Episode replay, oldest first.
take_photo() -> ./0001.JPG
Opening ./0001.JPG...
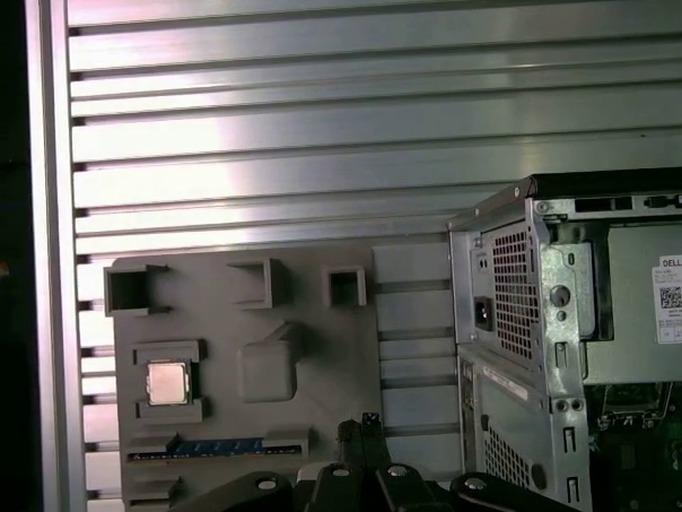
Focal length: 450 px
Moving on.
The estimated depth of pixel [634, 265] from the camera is 21.6 cm.
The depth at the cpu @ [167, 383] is 35.1 cm.
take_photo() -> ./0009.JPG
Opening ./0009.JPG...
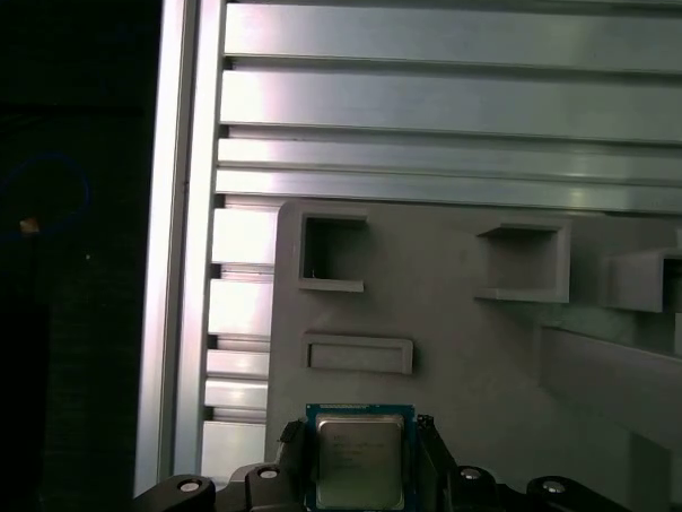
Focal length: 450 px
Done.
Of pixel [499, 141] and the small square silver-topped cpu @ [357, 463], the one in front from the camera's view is the small square silver-topped cpu @ [357, 463].
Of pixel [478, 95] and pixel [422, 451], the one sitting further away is pixel [478, 95].
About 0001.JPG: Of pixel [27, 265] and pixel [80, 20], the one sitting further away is pixel [27, 265].
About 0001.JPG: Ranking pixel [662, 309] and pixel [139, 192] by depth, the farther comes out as pixel [139, 192].
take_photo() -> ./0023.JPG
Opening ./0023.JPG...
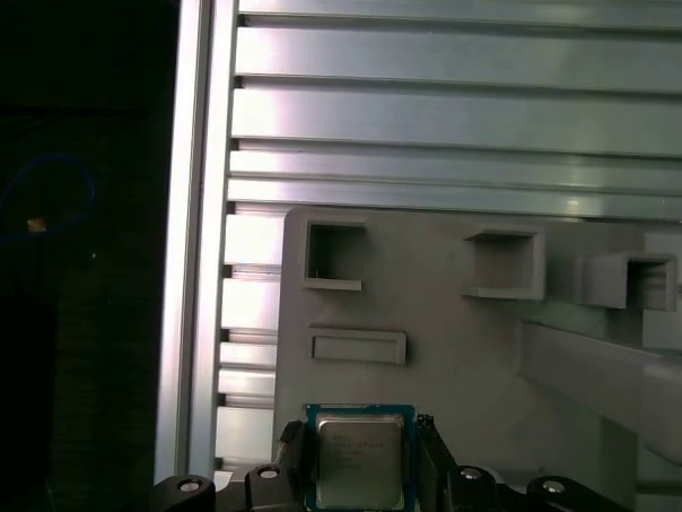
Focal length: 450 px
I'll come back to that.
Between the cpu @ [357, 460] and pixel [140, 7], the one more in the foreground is the cpu @ [357, 460].
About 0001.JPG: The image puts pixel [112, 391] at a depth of 37.0 cm.
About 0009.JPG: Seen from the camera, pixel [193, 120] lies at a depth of 25.6 cm.
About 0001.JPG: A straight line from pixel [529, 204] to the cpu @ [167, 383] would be 29.4 cm long.
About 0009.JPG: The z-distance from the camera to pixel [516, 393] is 23.8 cm.
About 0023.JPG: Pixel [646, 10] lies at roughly 28.1 cm from the camera.
